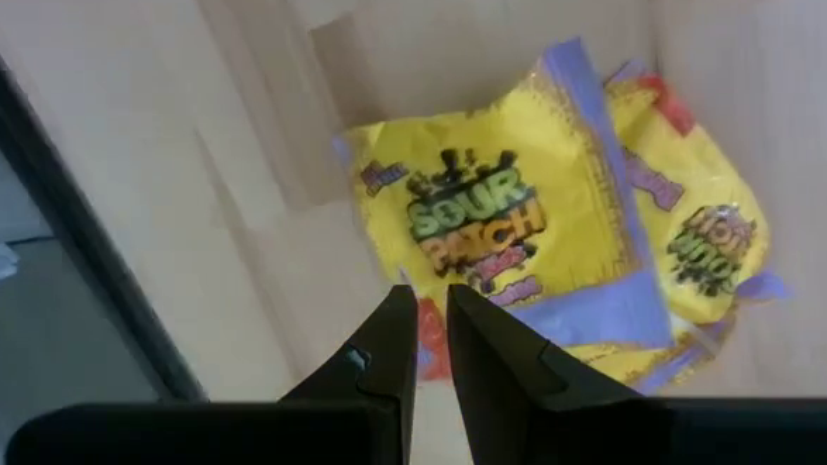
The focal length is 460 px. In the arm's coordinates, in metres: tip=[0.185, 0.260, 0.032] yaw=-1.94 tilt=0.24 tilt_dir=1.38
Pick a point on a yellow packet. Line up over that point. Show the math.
Yellow packet: pixel (555, 248)
Going straight down, the gripper lands at: (456, 262)
Offset right in the picture ≈ 0.026 m
Offset up in the picture ≈ 0.009 m
Picture right, in the arm's axes = (cos(yaw), sin(yaw)) = (cos(-1.94), sin(-1.94)) = (-0.361, -0.933)
Picture up, in the arm's axes = (-sin(yaw), cos(yaw)) = (0.933, -0.361)
Move = offset right * picture right + offset up * picture up = 0.026 * (-0.361, -0.933) + 0.009 * (0.933, -0.361) = (-0.001, -0.028) m
Target = tip + move = (0.185, 0.260) + (-0.001, -0.028) = (0.184, 0.232) m
Distance to move = sqrt((-0.001)^2 + (-0.028)^2) = 0.028 m
Lined up before moving (within 0.02 m)? 0.028 >= 0.02, so no
